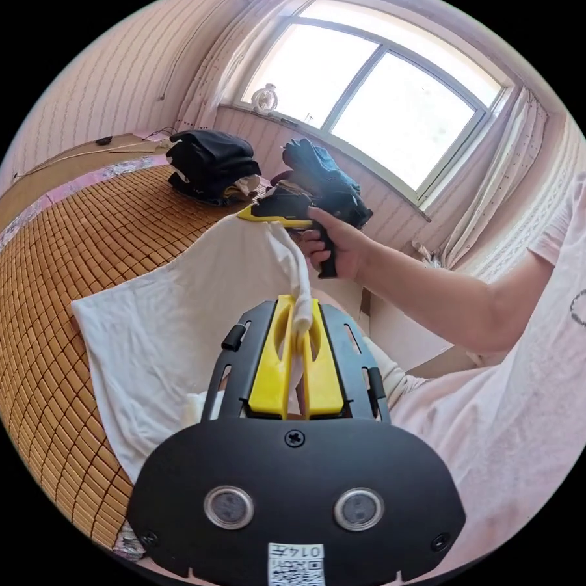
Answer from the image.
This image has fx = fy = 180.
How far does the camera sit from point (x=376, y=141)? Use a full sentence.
In camera coordinates, point (x=376, y=141) has a depth of 1.082 m.
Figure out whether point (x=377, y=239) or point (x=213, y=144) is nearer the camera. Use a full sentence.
In the depth comparison of point (x=213, y=144) and point (x=377, y=239), the closer one is point (x=213, y=144).
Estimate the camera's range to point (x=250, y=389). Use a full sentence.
Seen from the camera, point (x=250, y=389) lies at a depth of 0.065 m.
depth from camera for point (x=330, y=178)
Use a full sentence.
Point (x=330, y=178) appears at a camera distance of 0.539 m.
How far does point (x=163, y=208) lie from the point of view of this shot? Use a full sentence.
The depth of point (x=163, y=208) is 0.481 m.
